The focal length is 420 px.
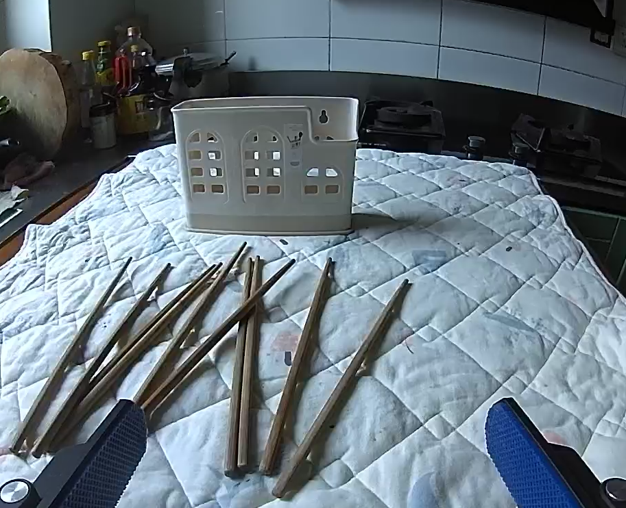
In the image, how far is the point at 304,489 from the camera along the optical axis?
0.674 feet

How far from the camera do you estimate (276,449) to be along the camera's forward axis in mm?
227

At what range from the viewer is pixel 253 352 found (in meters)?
0.298

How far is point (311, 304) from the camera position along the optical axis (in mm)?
356

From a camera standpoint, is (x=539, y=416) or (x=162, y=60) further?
(x=162, y=60)

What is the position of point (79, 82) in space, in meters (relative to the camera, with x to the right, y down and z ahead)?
(-0.615, -0.469, 0.936)

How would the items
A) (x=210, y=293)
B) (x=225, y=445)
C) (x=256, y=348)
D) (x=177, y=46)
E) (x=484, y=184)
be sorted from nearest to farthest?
(x=225, y=445) < (x=256, y=348) < (x=210, y=293) < (x=484, y=184) < (x=177, y=46)

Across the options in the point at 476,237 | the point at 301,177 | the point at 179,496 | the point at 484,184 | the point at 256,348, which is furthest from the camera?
the point at 484,184

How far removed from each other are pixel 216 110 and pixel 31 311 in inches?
10.58

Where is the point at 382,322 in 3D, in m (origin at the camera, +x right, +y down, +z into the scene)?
(0.056, 0.054, 0.330)

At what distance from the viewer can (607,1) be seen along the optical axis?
2.823ft

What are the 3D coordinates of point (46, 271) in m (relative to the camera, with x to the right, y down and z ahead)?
(-0.300, 0.015, 0.409)

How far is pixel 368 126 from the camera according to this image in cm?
97.9

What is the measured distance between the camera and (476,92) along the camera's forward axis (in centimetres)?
114.1

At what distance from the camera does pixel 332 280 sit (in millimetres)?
387

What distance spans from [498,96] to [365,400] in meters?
1.170

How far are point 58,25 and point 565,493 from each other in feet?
4.061

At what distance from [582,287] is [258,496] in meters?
0.369

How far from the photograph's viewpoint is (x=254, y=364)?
289mm

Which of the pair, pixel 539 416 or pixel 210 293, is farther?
pixel 210 293

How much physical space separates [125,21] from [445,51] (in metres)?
0.987

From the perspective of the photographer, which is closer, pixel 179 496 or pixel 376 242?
pixel 179 496

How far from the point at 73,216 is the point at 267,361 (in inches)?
16.56
